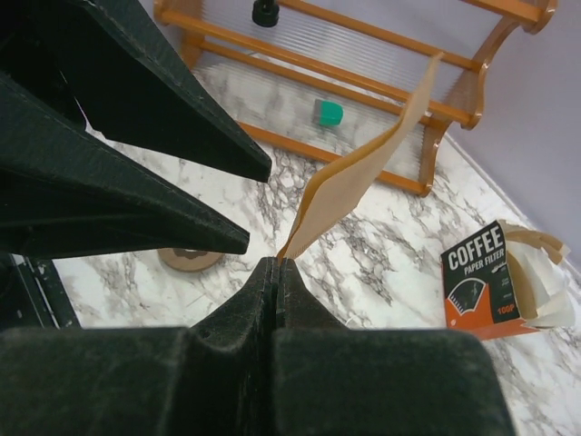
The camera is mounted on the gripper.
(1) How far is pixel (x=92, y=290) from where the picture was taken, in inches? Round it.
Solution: Its depth is about 19in.
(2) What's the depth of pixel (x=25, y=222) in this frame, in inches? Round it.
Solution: Around 4in.
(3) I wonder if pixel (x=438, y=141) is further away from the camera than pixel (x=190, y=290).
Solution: yes
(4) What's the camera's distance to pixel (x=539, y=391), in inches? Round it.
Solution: Its depth is about 20in.
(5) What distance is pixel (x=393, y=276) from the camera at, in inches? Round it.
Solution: I'd say 22in.
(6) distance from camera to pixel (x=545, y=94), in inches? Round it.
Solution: It's roughly 21in from the lens.
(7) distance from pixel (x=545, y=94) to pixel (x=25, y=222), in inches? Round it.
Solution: The distance is about 27in.
